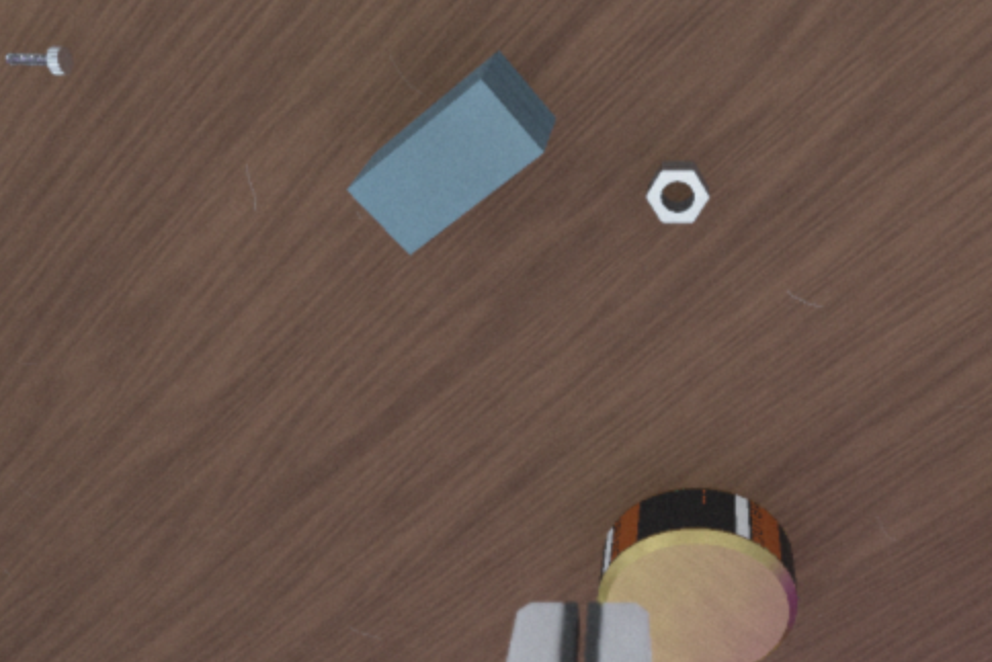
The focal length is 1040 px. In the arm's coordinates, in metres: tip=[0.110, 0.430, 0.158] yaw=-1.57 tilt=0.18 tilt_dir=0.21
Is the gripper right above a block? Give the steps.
Block: at (453, 154)
Where the gripper would land: (657, 56)
Gap right in the picture ≈ -0.065 m
Gap up in the picture ≈ -0.023 m
Picture right, in the arm's axes = (cos(yaw), sin(yaw)) = (cos(-1.57), sin(-1.57)) = (0.001, -1.000)
Picture up, in the arm's axes = (-sin(yaw), cos(yaw)) = (1.000, 0.001)
Move = gap right × picture right + gap up × picture up = -0.065 × (0.001, -1.000) + (-0.023) × (1.000, 0.001) = (-0.023, 0.065) m
Target = tip + move = (0.110, 0.430) + (-0.023, 0.065) = (0.087, 0.495) m
Length of the move = √((-0.023)² + 0.065²) = 0.069 m
Lined up (within 0.02 m)? 0.069 ≥ 0.02, so no
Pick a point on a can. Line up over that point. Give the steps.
Can: at (704, 578)
Where the gripper would land: (657, 56)
Gap right in the picture ≈ 0.020 m
Gap up in the picture ≈ -0.205 m
Picture right, in the arm's axes = (cos(yaw), sin(yaw)) = (cos(-1.57), sin(-1.57)) = (0.001, -1.000)
Picture up, in the arm's axes = (-sin(yaw), cos(yaw)) = (1.000, 0.001)
Move = gap right × picture right + gap up × picture up = 0.020 × (0.001, -1.000) + (-0.205) × (1.000, 0.001) = (-0.205, -0.020) m
Target = tip + move = (0.110, 0.430) + (-0.205, -0.020) = (-0.095, 0.410) m
Length of the move = √((-0.205)² + (-0.020)²) = 0.206 m
Lined up to begin with (within 0.02 m)? 0.206 ≥ 0.02, so no
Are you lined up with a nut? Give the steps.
Nut: at (677, 208)
Where the gripper would land: (657, 56)
Gap right in the picture ≈ 0.007 m
Gap up in the picture ≈ -0.053 m
Picture right, in the arm's axes = (cos(yaw), sin(yaw)) = (cos(-1.57), sin(-1.57)) = (0.001, -1.000)
Picture up, in the arm's axes = (-sin(yaw), cos(yaw)) = (1.000, 0.001)
Move = gap right × picture right + gap up × picture up = 0.007 × (0.001, -1.000) + (-0.053) × (1.000, 0.001) = (-0.053, -0.007) m
Target = tip + move = (0.110, 0.430) + (-0.053, -0.007) = (0.057, 0.423) m
Length of the move = √((-0.053)² + (-0.007)²) = 0.053 m
Lined up (within 0.02 m)? 0.053 ≥ 0.02, so no
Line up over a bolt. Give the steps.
Bolt: at (54, 60)
Where the gripper would land: (657, 56)
Gap right in the picture ≈ -0.205 m
Gap up in the picture ≈ 0.001 m
Picture right, in the arm's axes = (cos(yaw), sin(yaw)) = (cos(-1.57), sin(-1.57)) = (0.001, -1.000)
Picture up, in the arm's axes = (-sin(yaw), cos(yaw)) = (1.000, 0.001)
Move = gap right × picture right + gap up × picture up = -0.205 × (0.001, -1.000) + 0.001 × (1.000, 0.001) = (0.001, 0.205) m
Target = tip + move = (0.110, 0.430) + (0.001, 0.205) = (0.111, 0.635) m
Length of the move = √(0.001² + 0.205²) = 0.205 m
Lined up to begin with (within 0.02 m)? 0.205 ≥ 0.02, so no
